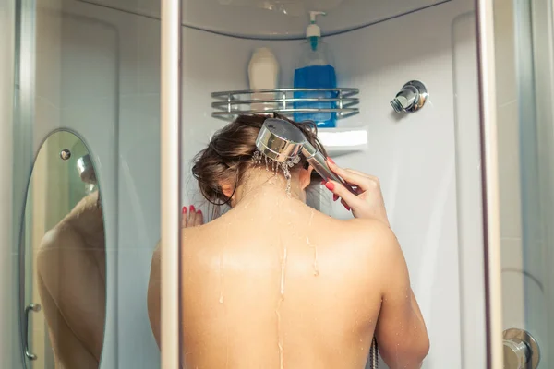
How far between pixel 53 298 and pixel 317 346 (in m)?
0.50

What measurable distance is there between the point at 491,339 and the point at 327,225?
35cm

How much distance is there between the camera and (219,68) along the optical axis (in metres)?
1.26

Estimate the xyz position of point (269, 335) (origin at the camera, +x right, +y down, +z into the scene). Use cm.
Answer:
(-1, 28, 104)

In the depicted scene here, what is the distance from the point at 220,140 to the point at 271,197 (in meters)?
0.19

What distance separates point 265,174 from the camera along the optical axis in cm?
117

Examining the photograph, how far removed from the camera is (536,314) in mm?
1007

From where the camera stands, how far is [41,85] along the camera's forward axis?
1056mm

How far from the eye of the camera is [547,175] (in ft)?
3.34

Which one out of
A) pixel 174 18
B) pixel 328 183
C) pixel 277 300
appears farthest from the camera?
pixel 328 183

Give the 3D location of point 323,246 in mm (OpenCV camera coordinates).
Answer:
(89, 118, 1065)

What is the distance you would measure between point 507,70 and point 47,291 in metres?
0.94

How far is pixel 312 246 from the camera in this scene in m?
1.07

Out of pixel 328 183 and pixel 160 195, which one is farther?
pixel 328 183

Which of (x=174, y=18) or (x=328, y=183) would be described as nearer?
(x=174, y=18)

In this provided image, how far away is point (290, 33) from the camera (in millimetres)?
1312

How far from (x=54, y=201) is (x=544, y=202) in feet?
2.98

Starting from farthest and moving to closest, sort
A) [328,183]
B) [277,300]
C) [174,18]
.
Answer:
[328,183] → [277,300] → [174,18]

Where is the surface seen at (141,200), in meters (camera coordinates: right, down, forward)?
(-0.23, 0.03, 0.95)

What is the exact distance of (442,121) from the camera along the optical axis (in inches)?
49.4

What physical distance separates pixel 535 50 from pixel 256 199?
59 cm

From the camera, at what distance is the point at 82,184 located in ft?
3.44
